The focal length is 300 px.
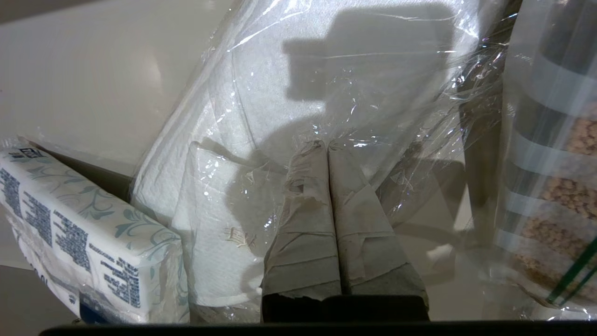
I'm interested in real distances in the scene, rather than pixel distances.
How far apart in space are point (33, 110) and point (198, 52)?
0.168m

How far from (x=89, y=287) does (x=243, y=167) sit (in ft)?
0.433

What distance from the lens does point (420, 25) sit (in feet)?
0.391

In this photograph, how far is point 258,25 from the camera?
0.132 metres

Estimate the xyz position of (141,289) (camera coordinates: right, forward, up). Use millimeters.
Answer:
(-86, 160, -65)

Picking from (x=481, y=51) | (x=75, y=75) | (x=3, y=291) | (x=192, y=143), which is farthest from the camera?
(x=3, y=291)

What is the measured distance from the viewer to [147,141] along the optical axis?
0.682 ft

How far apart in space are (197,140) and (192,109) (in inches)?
0.64

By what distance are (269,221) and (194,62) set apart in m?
0.102

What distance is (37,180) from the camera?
20.3cm

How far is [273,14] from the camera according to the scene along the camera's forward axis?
0.130 metres

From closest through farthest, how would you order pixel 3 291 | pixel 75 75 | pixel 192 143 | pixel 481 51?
pixel 481 51 < pixel 192 143 < pixel 75 75 < pixel 3 291

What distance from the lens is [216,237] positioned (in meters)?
0.171

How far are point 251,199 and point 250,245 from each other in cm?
3.0

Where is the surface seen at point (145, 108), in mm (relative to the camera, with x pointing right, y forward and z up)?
(-104, 198, 41)

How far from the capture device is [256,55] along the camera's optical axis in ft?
0.446

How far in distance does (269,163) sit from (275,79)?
1.63 inches

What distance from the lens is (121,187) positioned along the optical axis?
0.770 feet

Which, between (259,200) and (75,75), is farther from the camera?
(75,75)

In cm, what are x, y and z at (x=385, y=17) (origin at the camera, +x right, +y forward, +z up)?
(3.4, 12.0, 6.1)

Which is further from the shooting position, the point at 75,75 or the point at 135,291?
the point at 75,75

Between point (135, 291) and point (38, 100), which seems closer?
point (135, 291)

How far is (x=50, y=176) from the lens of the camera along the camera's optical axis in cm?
20.9
